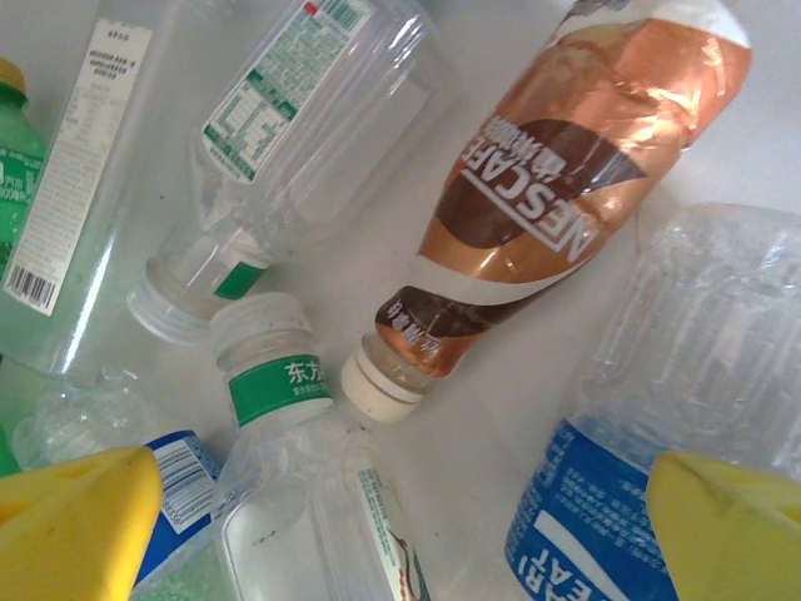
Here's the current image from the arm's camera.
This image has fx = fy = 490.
Using a depth slice that isolates whichever of the yellow-capped green bottle seen at (23,149) and the brown wrapper is nearer, would the slice exclude the brown wrapper? Answer: no
Turned upside down by a half turn, would the image show the brown wrapper in its right half? Answer: no
If the brown wrapper swapped spots with whatever lies at the centre of the frame, would the brown wrapper head right or left? Answer: left
If you ran a tape measure from the lens to each object, which of the brown wrapper or the yellow-capped green bottle seen at (23,149) would give the larger reading? Answer: the yellow-capped green bottle
